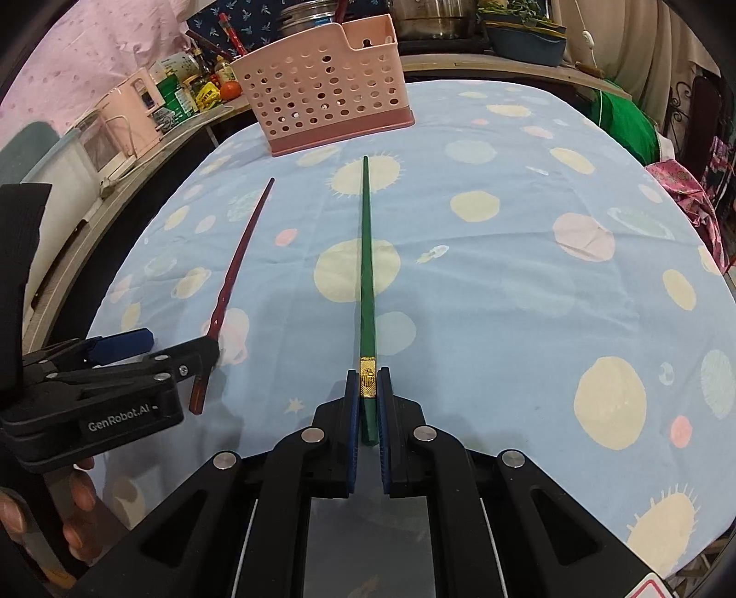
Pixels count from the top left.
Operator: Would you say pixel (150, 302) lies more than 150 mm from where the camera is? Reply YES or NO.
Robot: YES
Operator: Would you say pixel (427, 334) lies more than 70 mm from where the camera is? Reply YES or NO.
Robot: YES
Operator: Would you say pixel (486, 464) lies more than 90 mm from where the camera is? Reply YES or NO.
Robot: NO
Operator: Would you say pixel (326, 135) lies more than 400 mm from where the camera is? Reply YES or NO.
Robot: NO
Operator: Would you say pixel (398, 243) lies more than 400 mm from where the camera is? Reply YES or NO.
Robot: NO
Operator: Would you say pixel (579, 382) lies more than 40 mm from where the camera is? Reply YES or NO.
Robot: YES
